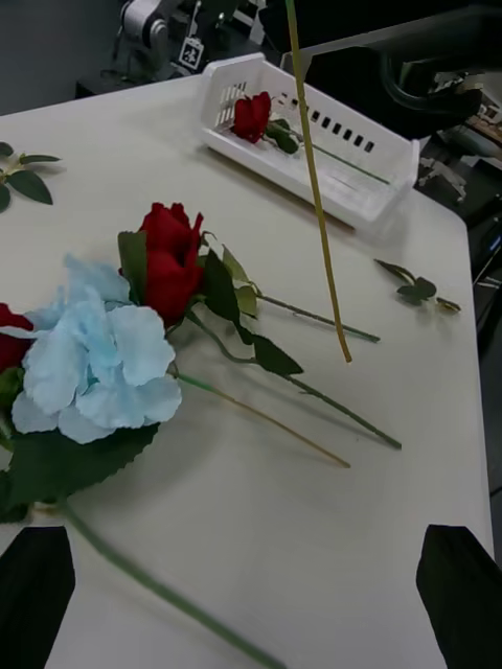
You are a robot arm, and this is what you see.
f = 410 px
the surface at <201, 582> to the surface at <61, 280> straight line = 0.29 m
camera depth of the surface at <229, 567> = 0.28 m
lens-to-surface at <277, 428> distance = 0.37 m
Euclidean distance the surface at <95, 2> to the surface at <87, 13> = 0.40 m
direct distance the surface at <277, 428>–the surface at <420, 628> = 0.18 m
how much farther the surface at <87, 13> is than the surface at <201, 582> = 3.16 m
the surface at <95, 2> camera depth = 3.69 m
